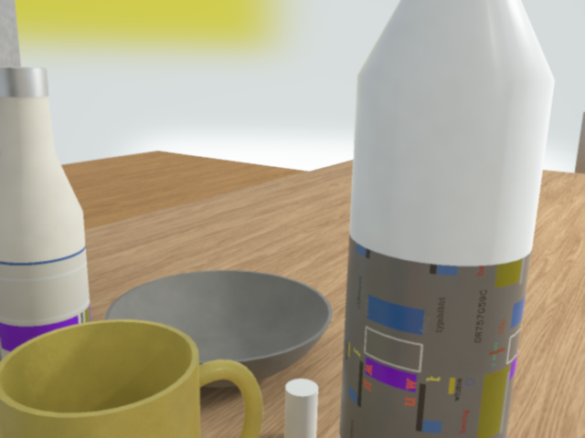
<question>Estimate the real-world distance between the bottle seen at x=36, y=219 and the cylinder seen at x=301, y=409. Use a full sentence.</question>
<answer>The 3D distance between the bottle seen at x=36, y=219 and the cylinder seen at x=301, y=409 comes to 7.9 inches.</answer>
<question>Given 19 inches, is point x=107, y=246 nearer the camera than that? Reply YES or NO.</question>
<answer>NO</answer>
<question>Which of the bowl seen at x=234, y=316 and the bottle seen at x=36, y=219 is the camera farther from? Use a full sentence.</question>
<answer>In this photo, of the bowl seen at x=234, y=316 and the bottle seen at x=36, y=219, the more distant one is the bowl.</answer>
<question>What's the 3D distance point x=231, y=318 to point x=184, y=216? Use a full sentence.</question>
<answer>Measured point to point, point x=231, y=318 and point x=184, y=216 are 16.2 inches apart.</answer>
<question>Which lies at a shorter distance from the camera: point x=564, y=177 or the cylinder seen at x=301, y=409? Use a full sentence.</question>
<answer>Between point x=564, y=177 and the cylinder seen at x=301, y=409, the one more in the foreground is the cylinder seen at x=301, y=409.</answer>
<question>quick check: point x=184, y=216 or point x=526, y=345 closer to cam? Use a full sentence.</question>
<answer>Between point x=184, y=216 and point x=526, y=345, the one more in the foreground is point x=526, y=345.</answer>
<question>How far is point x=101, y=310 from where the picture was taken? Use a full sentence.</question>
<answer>From the viewpoint of this photo, point x=101, y=310 is 22.4 inches away.</answer>
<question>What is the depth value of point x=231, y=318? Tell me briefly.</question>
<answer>The range from the camera to point x=231, y=318 is 21.0 inches.</answer>
